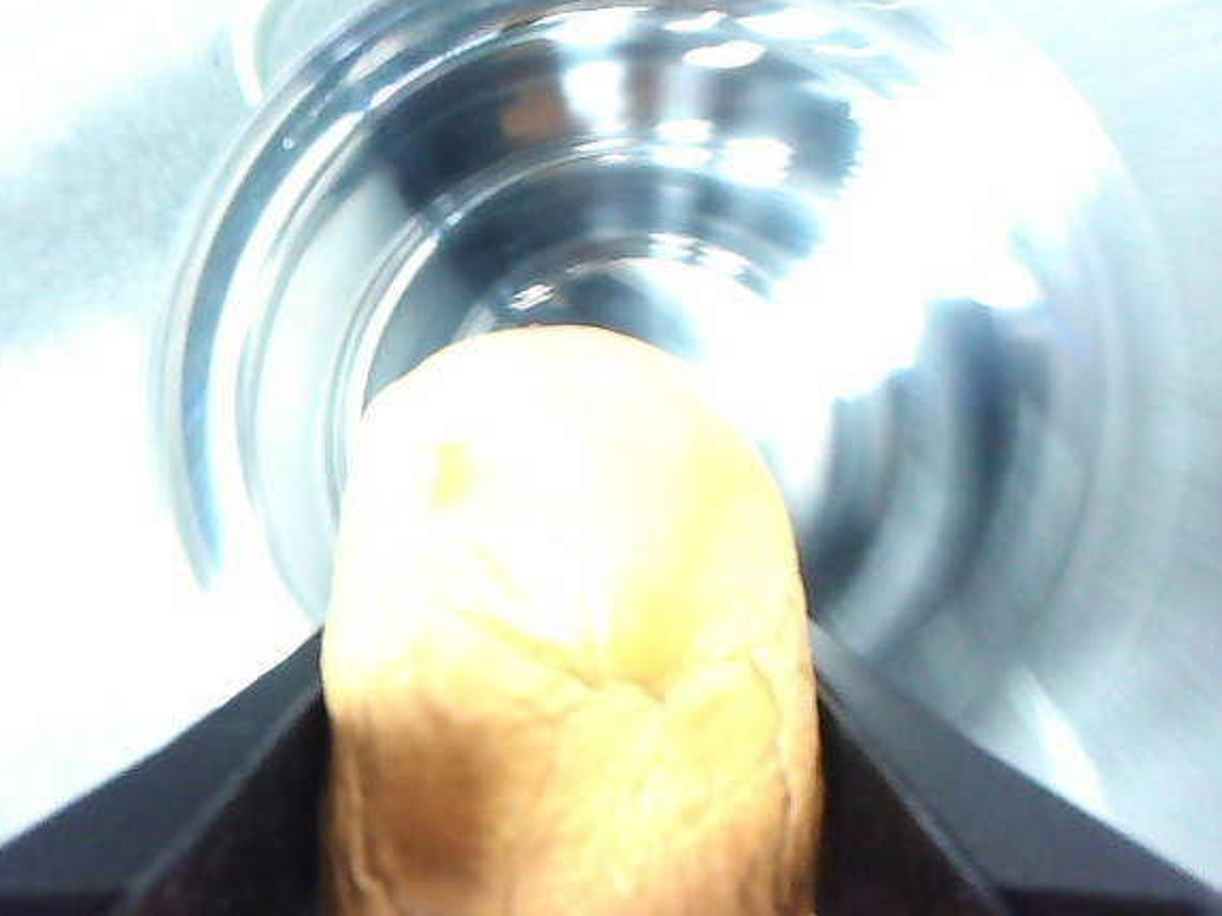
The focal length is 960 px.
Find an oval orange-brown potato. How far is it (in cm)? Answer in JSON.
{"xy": [572, 683], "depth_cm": 8.0}
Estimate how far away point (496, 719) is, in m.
0.080
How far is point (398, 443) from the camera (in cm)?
9.5
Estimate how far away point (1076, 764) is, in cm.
32.8
